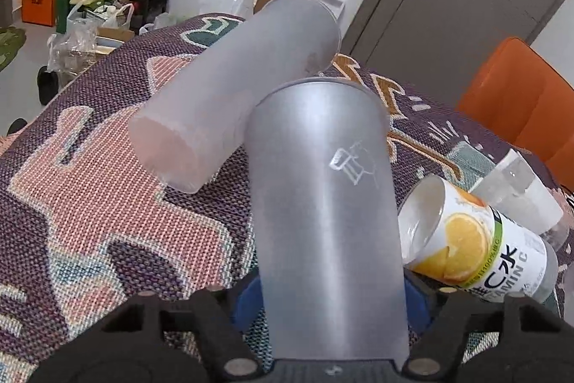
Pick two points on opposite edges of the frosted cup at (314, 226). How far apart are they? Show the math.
Physical span ≈ 5.9 cm
Edge pixels: (254, 232), (396, 219)
Span in pixels = sqrt((396 - 254)^2 + (232 - 219)^2) = 143 px
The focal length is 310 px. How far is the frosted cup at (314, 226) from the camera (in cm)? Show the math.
Depth = focal length * physical span / span in pixels = 310 * 5.9 / 143 = 12.8 cm
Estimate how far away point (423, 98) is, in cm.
38.7
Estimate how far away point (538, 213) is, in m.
0.236
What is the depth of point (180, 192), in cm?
16.6
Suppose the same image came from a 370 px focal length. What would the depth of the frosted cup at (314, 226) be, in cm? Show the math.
Depth = focal length * physical span / span in pixels = 370 * 5.9 / 143 = 15.3 cm
